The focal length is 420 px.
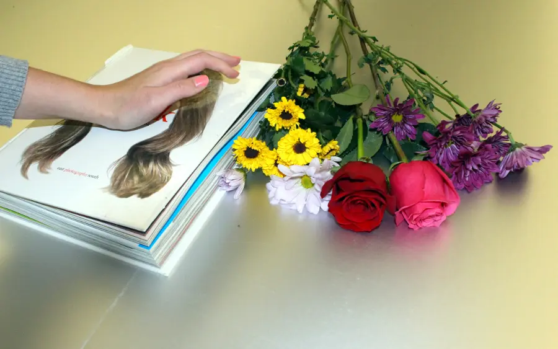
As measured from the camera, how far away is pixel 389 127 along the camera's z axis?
600mm

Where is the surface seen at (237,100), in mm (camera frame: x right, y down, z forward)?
(-66, -118, 673)

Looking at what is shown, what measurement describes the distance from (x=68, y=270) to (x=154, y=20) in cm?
65

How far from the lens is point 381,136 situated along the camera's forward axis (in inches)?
24.6

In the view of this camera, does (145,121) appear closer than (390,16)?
Yes

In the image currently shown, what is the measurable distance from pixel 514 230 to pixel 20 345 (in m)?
0.65

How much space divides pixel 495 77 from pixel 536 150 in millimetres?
226

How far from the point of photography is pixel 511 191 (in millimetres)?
604

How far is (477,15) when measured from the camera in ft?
2.83

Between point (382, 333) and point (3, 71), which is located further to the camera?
point (3, 71)

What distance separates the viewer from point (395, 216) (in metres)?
0.57

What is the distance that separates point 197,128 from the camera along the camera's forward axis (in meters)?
0.64

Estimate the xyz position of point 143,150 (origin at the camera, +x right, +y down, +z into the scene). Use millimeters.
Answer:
(-200, -36, 627)

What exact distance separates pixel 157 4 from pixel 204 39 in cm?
22

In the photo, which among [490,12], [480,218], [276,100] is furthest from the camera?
[490,12]

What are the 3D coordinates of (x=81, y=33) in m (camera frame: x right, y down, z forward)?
(-0.47, -0.34, 1.02)

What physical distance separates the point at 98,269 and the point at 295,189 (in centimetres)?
30

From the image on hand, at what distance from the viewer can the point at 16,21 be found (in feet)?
3.55

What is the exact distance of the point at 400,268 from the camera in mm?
545

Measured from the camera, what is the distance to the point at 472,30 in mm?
837

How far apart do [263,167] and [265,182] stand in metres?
0.04

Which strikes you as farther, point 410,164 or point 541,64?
point 541,64

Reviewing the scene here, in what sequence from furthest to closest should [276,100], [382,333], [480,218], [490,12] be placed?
1. [490,12]
2. [276,100]
3. [480,218]
4. [382,333]
